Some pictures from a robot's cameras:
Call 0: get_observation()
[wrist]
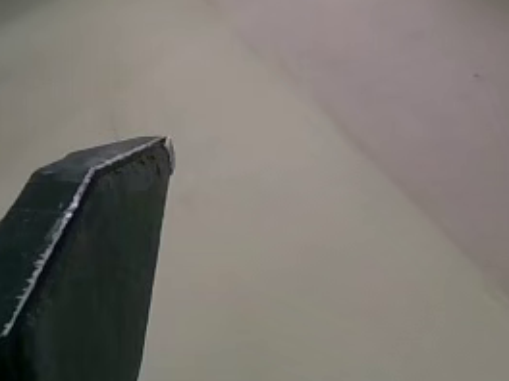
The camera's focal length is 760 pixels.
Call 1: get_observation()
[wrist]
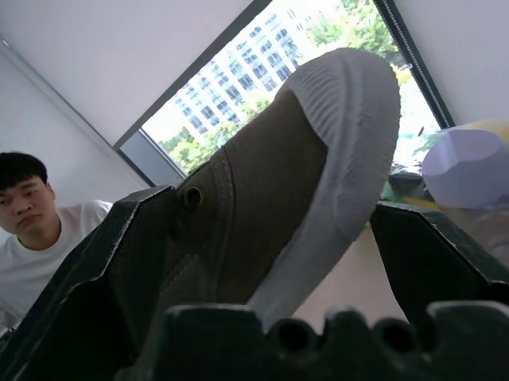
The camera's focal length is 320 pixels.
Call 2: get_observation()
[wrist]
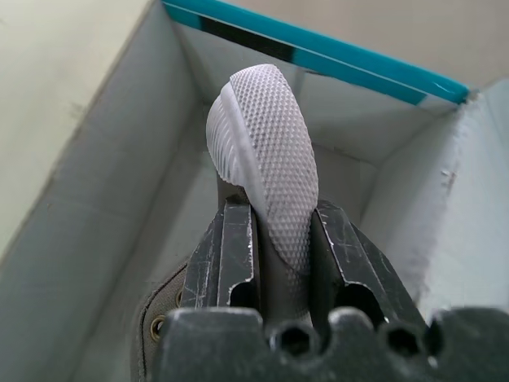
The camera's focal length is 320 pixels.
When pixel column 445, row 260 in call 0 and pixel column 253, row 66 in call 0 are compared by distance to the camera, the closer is pixel column 445, row 260 in call 0.
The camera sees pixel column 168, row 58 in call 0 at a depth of 34 centimetres.
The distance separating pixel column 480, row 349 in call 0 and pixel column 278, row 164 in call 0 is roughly 10 centimetres.
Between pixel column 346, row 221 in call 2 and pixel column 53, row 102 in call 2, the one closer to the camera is pixel column 346, row 221 in call 2.
